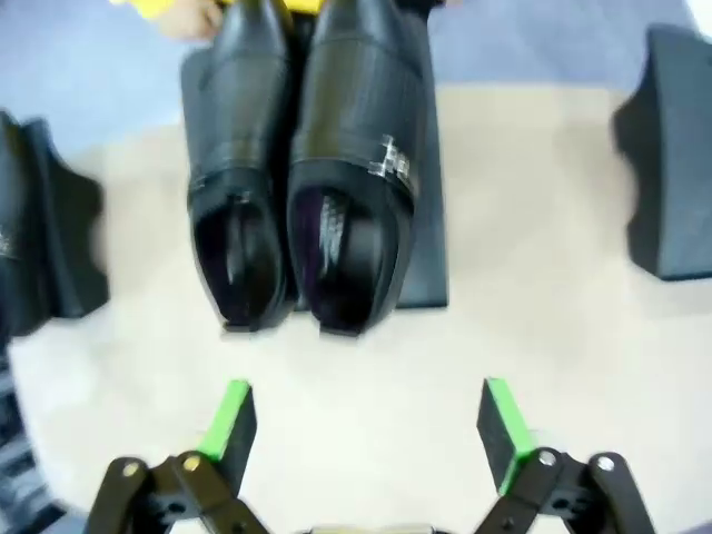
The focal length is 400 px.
Straight-line distance, the surface at (575, 359) to the surface at (120, 108): 172.6cm.
The camera is separated from the surface at (575, 359) by 37.2cm.
In terms of distance to the camera, between the surface at (686, 336) and the surface at (39, 452) the larger belongs to the surface at (39, 452).
Depth-wise, of the surface at (120, 108) and the surface at (276, 17), the nearer is the surface at (276, 17).
The image puts the surface at (382, 330) at a depth of 40.3cm.
